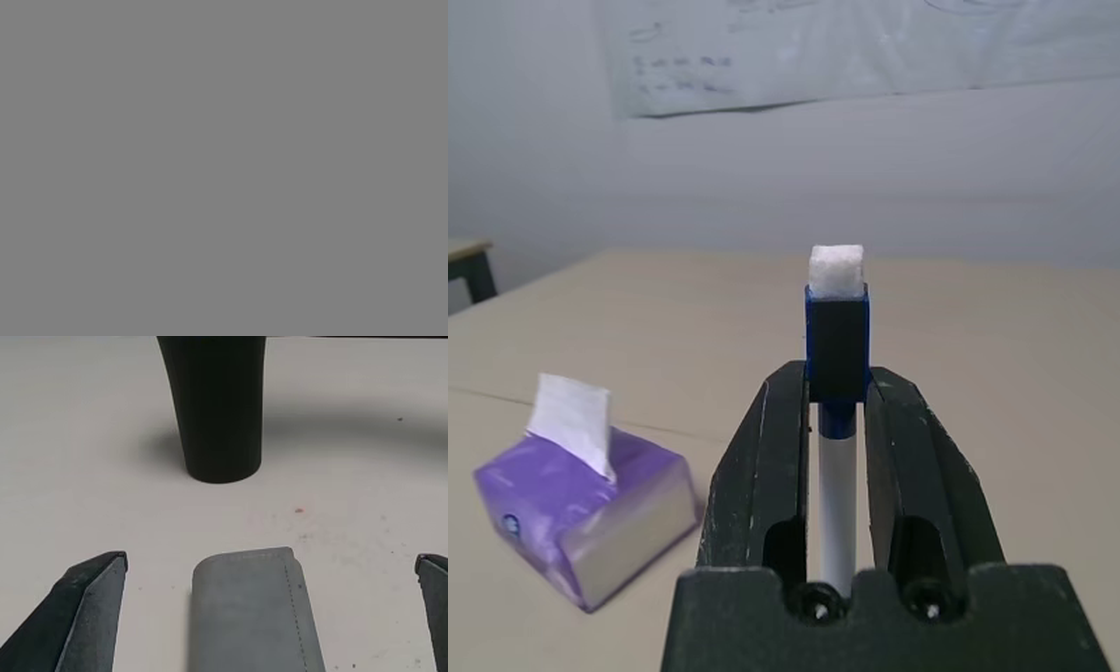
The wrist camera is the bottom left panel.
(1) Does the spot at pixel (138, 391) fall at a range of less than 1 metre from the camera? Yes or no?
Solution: Yes
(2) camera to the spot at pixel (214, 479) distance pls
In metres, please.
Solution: Depth: 0.381 metres.
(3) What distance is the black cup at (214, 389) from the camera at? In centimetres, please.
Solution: The depth is 33.6 centimetres.
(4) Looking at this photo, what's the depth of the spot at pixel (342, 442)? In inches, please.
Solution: About 16.7 inches from the camera.
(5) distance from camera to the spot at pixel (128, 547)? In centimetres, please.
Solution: 32.8 centimetres.
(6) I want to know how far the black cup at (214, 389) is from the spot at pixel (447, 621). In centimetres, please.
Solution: Close to 25.8 centimetres.
